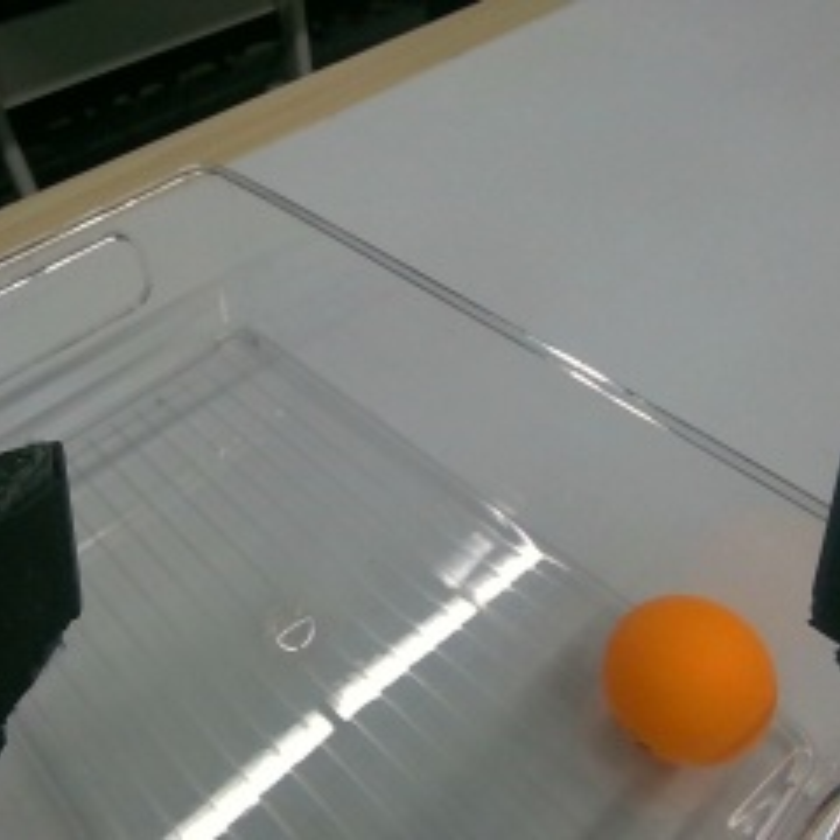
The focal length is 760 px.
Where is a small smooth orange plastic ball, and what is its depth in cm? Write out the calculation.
Position in the image: (691, 666)
Edge pixels: (634, 735), (745, 624)
Size in pixels = sqrt((745 - 634)^2 + (735 - 624)^2) = 157 px
Actual size: about 3.8 cm
Depth = focal length * actual size / size in pixels = 760 * 3.8 / 157 = 18.4 cm
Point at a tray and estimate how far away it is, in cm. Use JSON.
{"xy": [386, 498], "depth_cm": 26.4}
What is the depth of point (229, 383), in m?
0.31
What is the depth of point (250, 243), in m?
0.38
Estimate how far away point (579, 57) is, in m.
0.50
